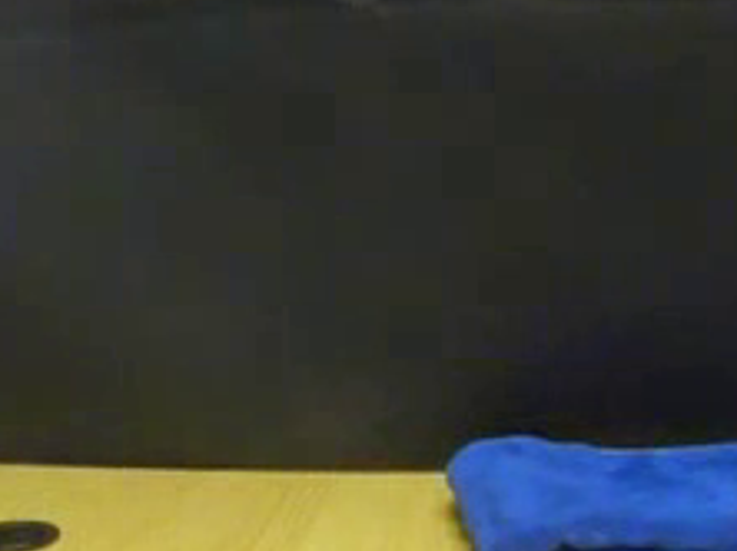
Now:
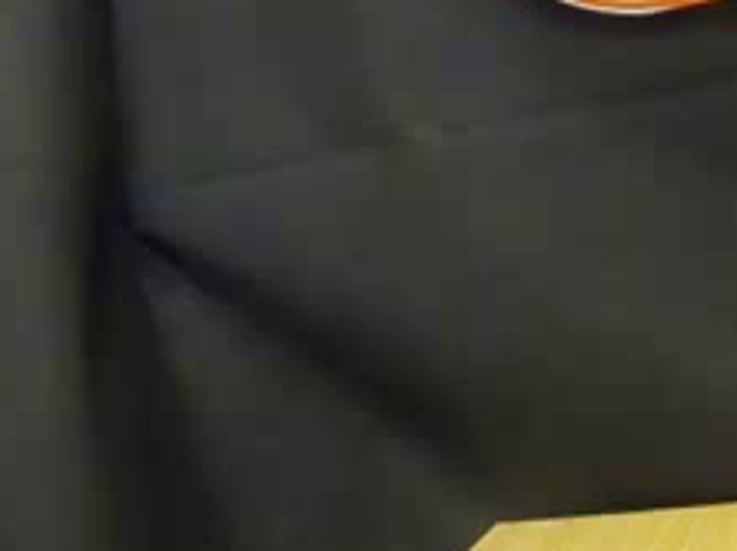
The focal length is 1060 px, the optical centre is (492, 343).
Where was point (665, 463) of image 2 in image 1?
[91, 418]
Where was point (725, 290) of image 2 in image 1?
[157, 241]
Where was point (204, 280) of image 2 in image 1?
out of view
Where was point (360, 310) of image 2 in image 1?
out of view
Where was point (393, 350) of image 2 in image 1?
out of view
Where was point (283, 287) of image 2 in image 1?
out of view
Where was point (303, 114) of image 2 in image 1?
out of view
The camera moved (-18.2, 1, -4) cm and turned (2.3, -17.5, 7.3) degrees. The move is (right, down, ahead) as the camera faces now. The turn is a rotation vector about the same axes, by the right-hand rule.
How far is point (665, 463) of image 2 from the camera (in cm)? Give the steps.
Same point in image 1: (91, 418)
Lens distortion: too large to triangulate
Estimated depth ≈ 80.2 cm
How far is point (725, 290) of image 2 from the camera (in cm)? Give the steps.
Same point in image 1: (157, 241)
Lens distortion: too large to triangulate
Estimated depth ≈ 74.7 cm
